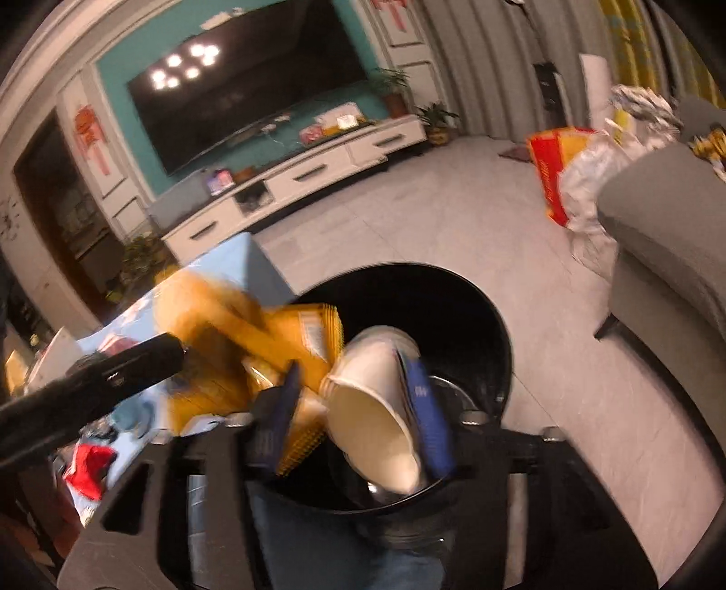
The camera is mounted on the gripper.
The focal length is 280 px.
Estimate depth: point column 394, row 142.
1811mm.
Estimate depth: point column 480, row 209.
1104mm.
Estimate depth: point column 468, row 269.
859mm.
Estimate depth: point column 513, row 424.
460mm.
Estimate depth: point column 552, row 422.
422mm.
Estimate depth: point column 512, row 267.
785mm.
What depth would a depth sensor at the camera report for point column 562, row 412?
425mm.
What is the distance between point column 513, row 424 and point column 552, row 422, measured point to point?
88mm.
